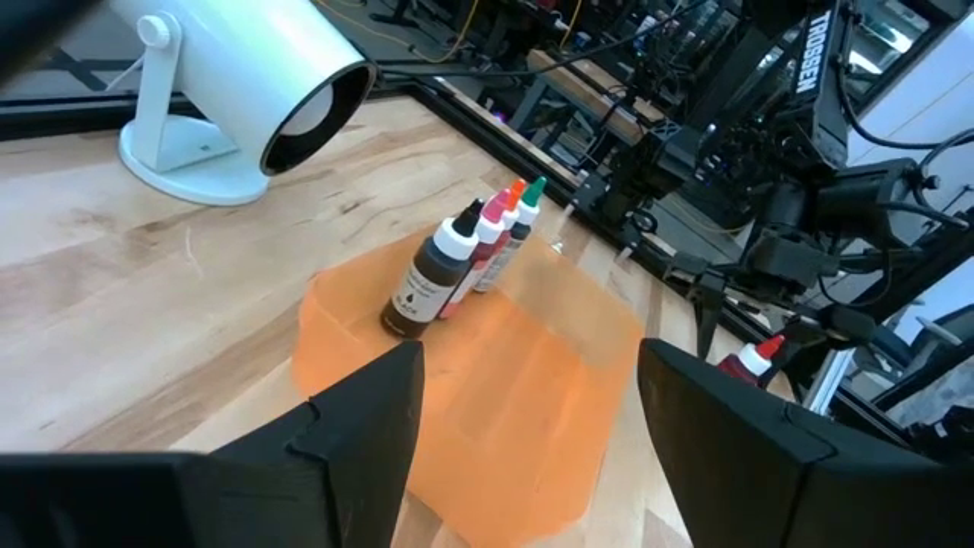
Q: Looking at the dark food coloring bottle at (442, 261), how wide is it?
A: About 3.3 centimeters
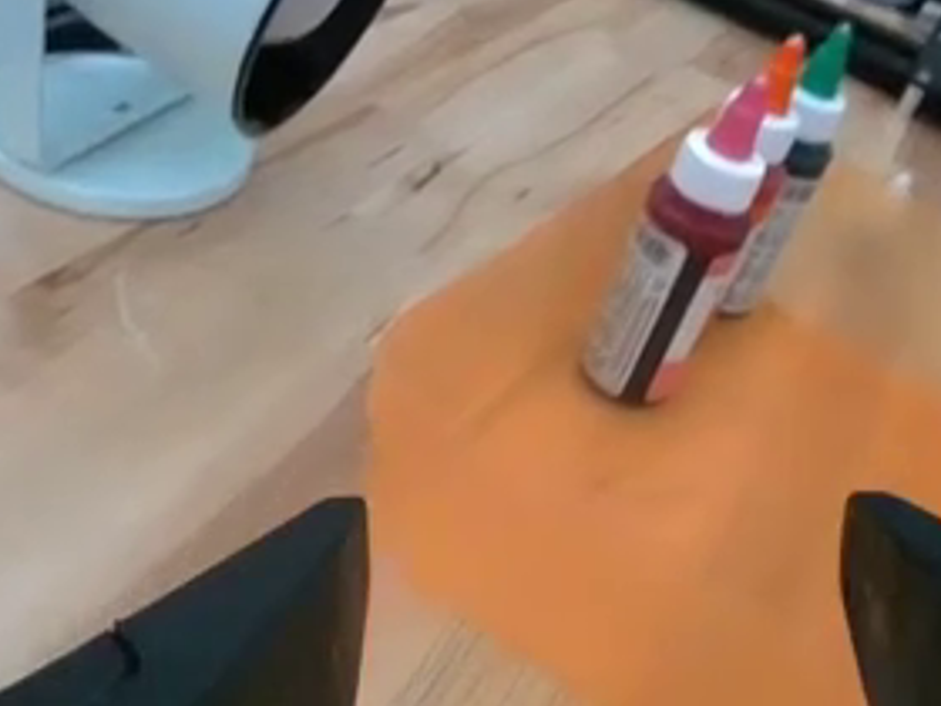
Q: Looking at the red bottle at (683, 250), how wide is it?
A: About 3.3 centimeters
